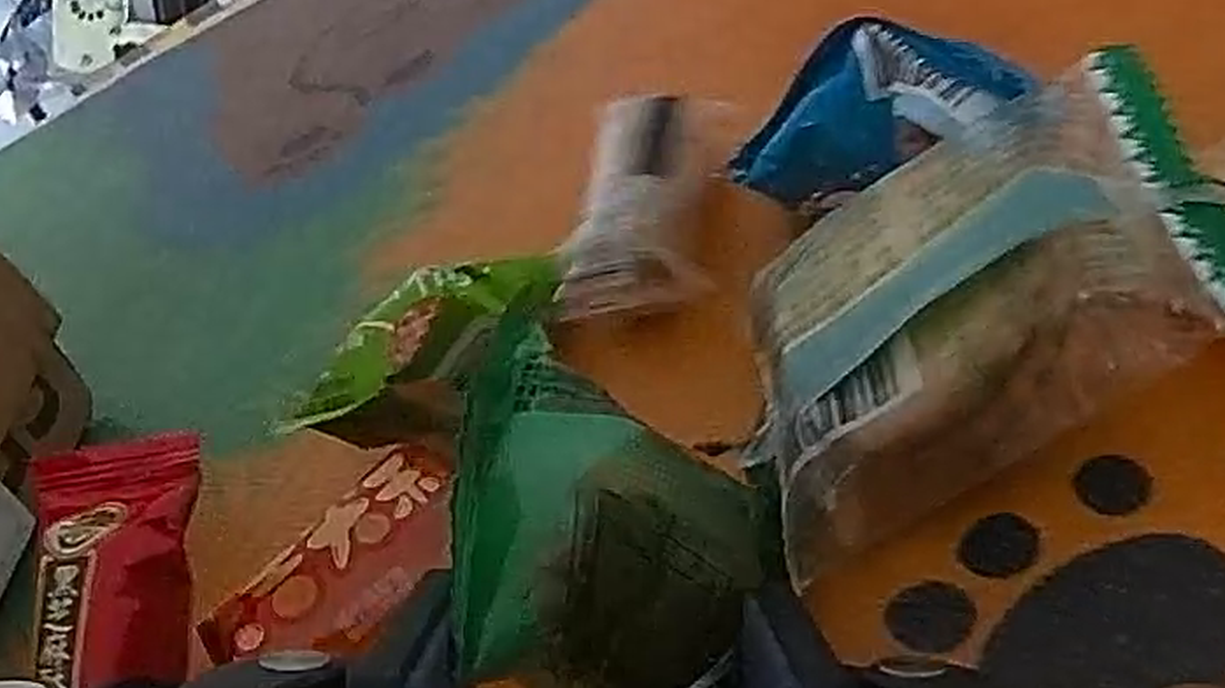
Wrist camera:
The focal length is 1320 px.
For a viewer looking at a mirror reflection of this photo, which item sits on the right-hand side, the green-edged seal at (x=1187, y=185) or the green packet at (x=597, y=560)?
[A] the green packet
[B] the green-edged seal
[A] the green packet
If the robot must leave behind whichever item appears nearer the bottom of the photo, which of the green packet at (x=597, y=560) or the green-edged seal at (x=1187, y=185) does it take?
[A] the green-edged seal
[B] the green packet
[A] the green-edged seal
On a centred gripper, which side is a bumper pad against the orange-red snack bag at (x=334, y=578) least needed, left or right?
[A] left
[B] right
[B] right
If someone looks at this photo as it is, which side, left or right, should they search for the blue bag at (x=874, y=113)?
[A] right
[B] left
[A] right
If I poke the blue bag at (x=874, y=113) on its left side, will it slide toward the centre of the photo?
[A] no
[B] yes
[A] no
Going by the picture, should the light green bag at (x=418, y=341) be shifted left or right to make it less off-centre?
[A] left
[B] right
[B] right
